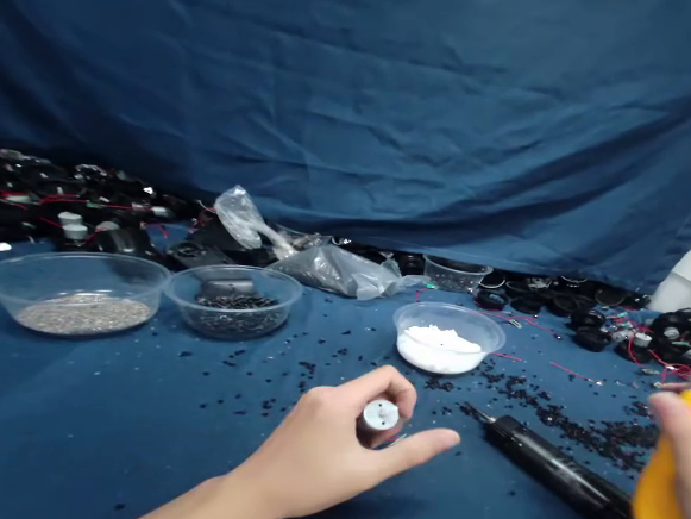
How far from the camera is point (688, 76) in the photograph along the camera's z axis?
50.3cm

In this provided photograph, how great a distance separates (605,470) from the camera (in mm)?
278

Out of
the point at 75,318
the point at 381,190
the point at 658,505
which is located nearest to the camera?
the point at 658,505

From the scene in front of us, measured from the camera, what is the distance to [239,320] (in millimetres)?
463

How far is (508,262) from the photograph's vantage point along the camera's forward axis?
2.251 feet

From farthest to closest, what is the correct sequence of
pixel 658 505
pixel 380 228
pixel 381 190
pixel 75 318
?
pixel 380 228 > pixel 381 190 > pixel 75 318 > pixel 658 505

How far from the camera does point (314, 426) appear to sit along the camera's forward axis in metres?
0.201

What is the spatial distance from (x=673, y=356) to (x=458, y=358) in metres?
0.381

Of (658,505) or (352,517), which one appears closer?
(658,505)

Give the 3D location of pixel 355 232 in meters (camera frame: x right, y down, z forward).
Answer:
(0.021, -0.064, 0.726)

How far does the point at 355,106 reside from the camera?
0.594m

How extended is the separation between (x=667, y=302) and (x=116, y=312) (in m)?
0.950

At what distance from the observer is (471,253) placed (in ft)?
2.270

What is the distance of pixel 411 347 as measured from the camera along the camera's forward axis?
417 millimetres

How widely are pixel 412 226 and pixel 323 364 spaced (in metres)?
0.382

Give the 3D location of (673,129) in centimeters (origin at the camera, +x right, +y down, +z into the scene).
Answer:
(50.3, -27.4, 53.6)

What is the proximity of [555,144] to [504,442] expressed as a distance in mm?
567

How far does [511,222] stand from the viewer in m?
0.649

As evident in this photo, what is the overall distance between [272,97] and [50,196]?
389 millimetres

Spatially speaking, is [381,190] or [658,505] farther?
[381,190]

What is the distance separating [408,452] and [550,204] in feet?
1.975

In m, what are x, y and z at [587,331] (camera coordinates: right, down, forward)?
(0.388, 0.150, 0.537)

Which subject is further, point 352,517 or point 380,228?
point 380,228
